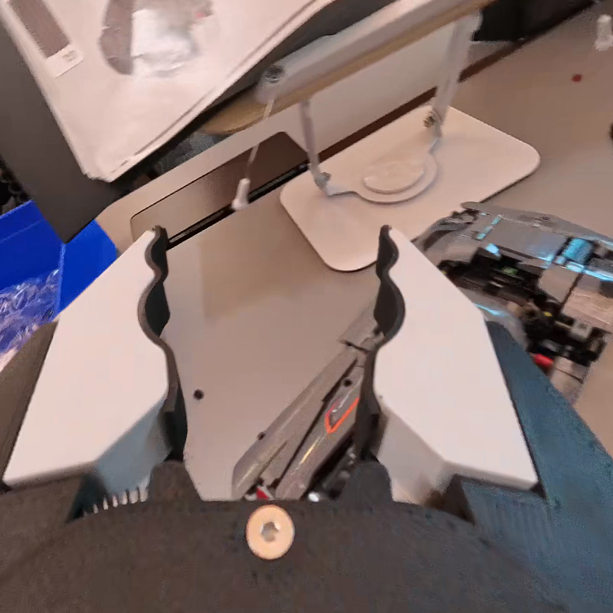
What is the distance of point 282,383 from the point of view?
0.316 meters

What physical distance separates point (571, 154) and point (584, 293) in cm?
19.5

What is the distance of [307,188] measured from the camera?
433 mm

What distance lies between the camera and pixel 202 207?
48.0 centimetres

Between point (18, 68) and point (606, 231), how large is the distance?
0.458m

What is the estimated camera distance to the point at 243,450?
0.296m

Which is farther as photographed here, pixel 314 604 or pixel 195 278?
pixel 195 278

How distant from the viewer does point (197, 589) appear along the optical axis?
4.7 centimetres

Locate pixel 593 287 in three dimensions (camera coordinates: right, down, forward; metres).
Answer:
(0.164, -0.013, 0.238)

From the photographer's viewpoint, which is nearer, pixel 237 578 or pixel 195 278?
pixel 237 578

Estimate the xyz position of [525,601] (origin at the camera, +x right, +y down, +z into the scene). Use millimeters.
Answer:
(24, 33, 50)

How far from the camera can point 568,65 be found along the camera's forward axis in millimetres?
425

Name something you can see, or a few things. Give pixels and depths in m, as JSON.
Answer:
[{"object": "lego car", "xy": [517, 284], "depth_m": 0.260}]

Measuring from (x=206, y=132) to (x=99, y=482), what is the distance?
25.2 cm

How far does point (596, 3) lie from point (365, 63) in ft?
1.372

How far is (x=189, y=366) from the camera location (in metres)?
0.349

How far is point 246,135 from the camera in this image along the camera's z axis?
0.549 metres
